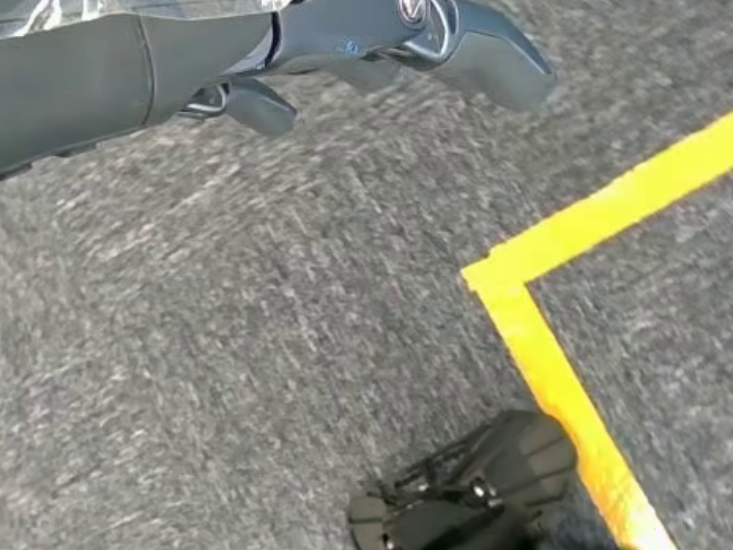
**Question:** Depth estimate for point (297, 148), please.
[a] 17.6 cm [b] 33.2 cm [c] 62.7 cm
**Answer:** c

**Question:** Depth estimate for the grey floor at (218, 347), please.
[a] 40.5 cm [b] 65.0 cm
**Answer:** b

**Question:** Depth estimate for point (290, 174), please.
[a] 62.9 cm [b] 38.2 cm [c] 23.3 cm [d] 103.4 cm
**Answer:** a

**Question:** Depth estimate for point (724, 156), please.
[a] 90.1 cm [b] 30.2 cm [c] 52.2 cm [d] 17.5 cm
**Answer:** c

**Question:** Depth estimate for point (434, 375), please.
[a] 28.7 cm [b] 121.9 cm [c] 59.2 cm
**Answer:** c

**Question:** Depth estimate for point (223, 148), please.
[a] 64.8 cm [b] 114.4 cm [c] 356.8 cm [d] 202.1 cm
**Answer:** a

